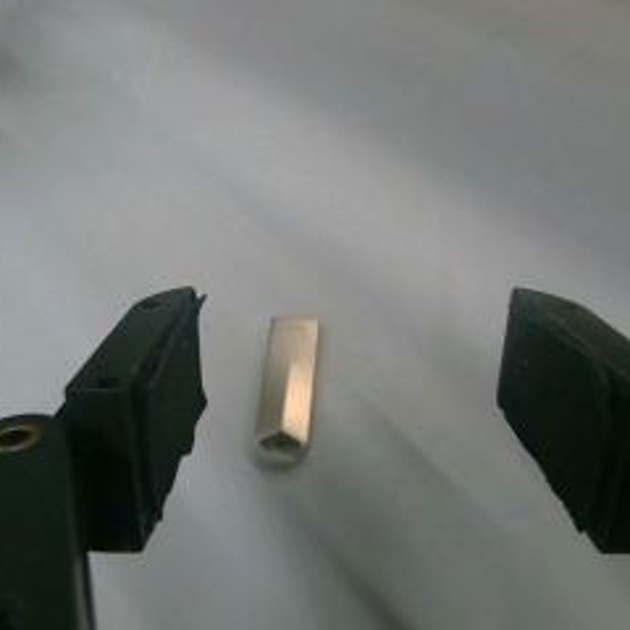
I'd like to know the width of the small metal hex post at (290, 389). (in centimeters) 1.2
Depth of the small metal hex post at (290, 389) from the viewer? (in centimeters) 13.4
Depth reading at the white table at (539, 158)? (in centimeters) 17.9
